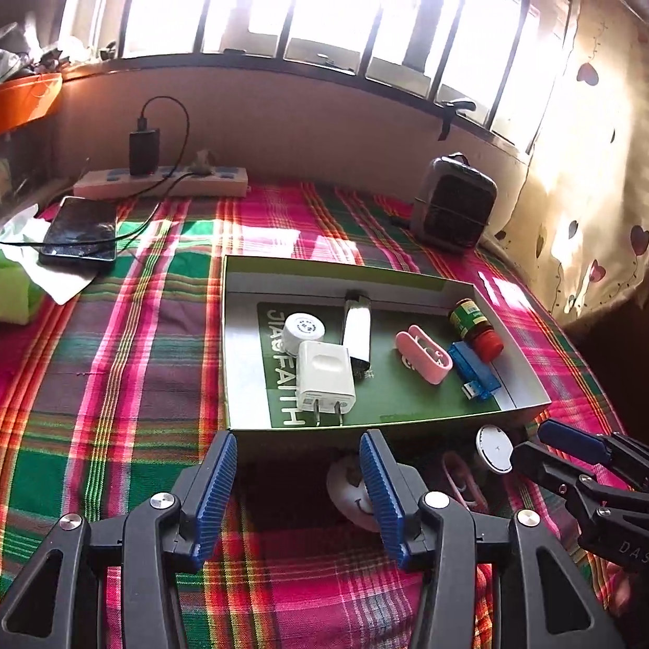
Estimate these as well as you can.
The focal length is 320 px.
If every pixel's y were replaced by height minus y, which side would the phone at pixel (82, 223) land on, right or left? left
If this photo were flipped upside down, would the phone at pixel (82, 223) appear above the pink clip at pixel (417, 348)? no
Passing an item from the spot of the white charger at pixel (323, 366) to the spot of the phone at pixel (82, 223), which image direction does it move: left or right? left
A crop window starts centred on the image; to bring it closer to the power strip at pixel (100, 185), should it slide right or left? left
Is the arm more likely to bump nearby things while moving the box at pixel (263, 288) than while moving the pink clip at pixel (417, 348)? yes
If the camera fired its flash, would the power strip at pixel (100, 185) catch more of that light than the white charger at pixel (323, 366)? no
